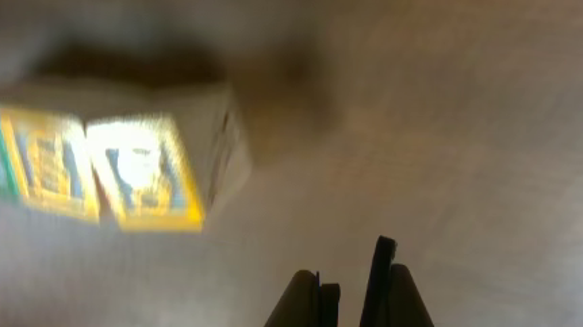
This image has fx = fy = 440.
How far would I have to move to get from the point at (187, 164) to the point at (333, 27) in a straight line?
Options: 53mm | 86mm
53mm
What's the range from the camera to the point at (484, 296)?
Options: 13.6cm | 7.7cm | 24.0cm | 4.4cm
13.6cm
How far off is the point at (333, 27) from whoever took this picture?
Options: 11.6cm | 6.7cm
11.6cm
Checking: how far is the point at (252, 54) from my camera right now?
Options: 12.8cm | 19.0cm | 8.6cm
12.8cm
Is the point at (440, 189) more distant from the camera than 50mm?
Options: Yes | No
Yes
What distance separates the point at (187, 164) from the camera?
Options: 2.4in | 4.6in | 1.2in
4.6in
